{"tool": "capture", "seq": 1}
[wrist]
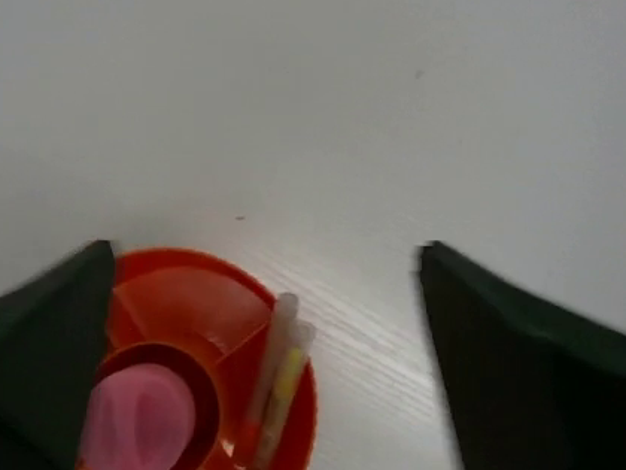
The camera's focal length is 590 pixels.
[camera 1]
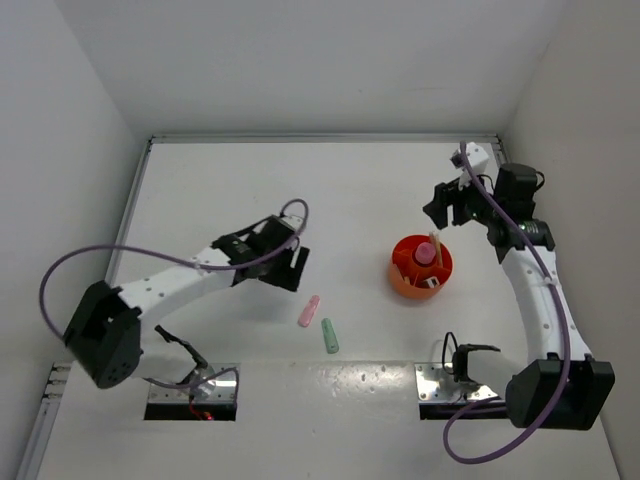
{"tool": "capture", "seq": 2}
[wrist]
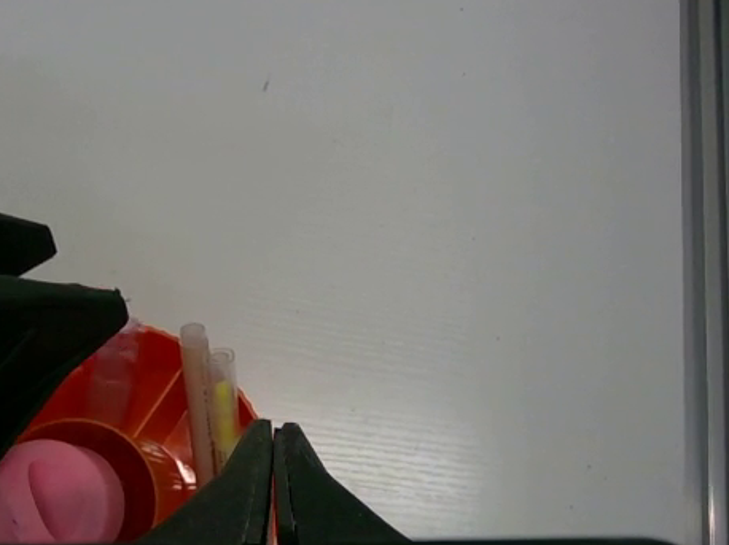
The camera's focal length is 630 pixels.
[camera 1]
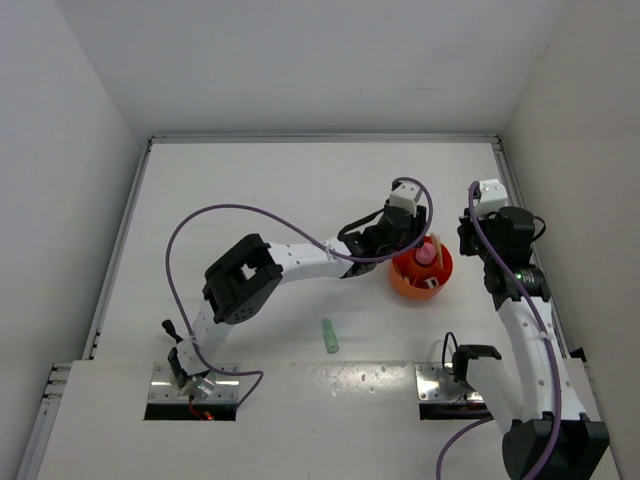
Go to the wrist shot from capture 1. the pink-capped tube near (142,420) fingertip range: 10 centimeters.
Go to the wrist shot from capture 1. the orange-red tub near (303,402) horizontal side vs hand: Right.
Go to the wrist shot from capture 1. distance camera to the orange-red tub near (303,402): 28 centimeters.
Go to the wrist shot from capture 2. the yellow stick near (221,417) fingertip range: 11 centimeters.
